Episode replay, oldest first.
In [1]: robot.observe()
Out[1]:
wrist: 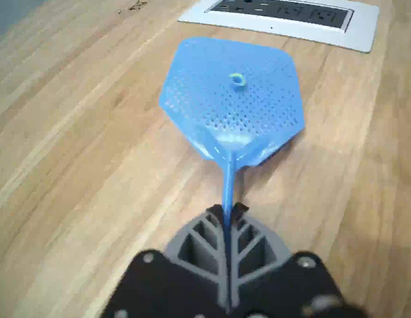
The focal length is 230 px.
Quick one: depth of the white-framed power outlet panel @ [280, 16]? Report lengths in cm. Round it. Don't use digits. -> twenty-five centimetres
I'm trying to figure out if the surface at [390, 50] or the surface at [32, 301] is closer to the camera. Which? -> the surface at [32, 301]
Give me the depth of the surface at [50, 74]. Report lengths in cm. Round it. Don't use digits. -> thirty centimetres
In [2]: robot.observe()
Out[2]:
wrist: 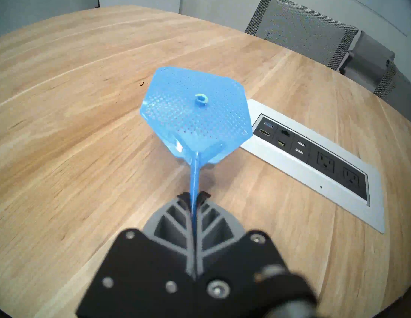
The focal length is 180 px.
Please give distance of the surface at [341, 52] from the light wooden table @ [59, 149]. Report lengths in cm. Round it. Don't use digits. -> ninety-four centimetres
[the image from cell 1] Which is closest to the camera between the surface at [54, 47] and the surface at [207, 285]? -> the surface at [207, 285]
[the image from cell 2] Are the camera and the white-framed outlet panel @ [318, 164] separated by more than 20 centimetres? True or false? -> true
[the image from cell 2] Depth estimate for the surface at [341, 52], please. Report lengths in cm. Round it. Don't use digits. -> sixty-three centimetres
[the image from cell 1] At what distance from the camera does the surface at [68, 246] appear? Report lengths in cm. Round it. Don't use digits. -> fifteen centimetres
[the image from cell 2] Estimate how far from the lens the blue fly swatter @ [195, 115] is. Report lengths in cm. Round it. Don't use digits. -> fourteen centimetres
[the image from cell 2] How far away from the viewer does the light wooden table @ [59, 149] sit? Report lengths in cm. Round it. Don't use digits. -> seventeen centimetres
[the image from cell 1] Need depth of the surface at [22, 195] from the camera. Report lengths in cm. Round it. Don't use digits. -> nineteen centimetres
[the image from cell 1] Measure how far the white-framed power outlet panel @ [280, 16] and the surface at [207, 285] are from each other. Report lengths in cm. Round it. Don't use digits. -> thirty centimetres
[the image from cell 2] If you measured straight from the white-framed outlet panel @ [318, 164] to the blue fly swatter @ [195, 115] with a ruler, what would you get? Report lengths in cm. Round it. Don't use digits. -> nineteen centimetres
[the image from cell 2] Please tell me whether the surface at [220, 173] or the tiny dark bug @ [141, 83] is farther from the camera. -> the tiny dark bug @ [141, 83]
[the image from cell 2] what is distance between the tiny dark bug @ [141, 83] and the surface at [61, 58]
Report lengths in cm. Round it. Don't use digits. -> nineteen centimetres
